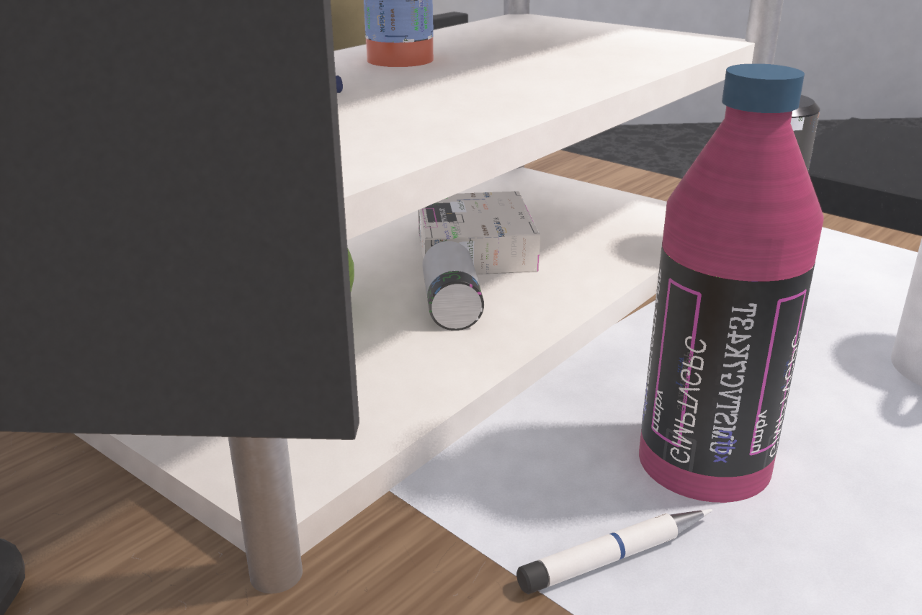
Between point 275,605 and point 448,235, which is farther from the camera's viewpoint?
point 448,235

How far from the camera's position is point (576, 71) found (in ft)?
1.744

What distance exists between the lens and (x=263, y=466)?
12.88 inches

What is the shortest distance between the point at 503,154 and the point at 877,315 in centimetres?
31.3

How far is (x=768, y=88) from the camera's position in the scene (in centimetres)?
33.4

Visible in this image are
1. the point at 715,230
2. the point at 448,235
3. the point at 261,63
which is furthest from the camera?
the point at 448,235

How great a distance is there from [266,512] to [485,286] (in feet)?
0.888

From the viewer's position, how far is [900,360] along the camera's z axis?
50.6 cm

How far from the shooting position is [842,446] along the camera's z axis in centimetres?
44.4

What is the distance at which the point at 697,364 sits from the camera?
0.378 metres

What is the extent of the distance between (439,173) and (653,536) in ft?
0.597

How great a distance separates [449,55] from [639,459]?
30.1 cm

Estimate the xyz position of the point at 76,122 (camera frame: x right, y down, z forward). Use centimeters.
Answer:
(-8.7, -4.2, 19.6)

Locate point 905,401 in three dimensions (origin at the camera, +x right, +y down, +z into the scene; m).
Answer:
(0.247, 0.052, 0.481)

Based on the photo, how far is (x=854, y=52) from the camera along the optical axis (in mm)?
3986

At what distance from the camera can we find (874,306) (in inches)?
22.97

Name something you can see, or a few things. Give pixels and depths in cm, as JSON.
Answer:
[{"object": "battery", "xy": [451, 286], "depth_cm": 50.5}, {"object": "box", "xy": [485, 230], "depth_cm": 58.5}]
